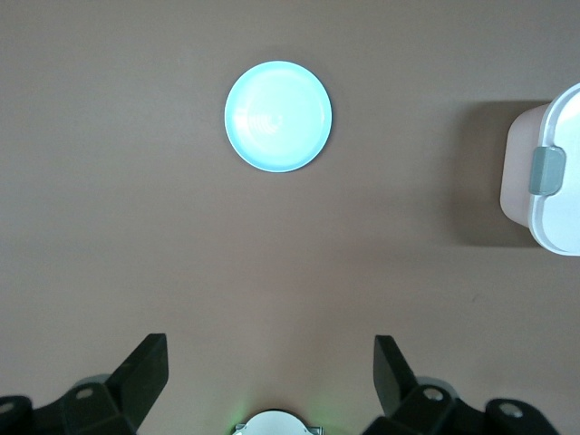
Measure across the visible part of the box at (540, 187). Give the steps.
True span ≈ 20.3 cm
Edge pixels: (540, 106), (540, 243)
Span in pixels = 243 − 106 = 137 px
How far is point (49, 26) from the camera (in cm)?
60.8
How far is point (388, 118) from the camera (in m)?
0.612
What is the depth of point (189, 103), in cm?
62.2
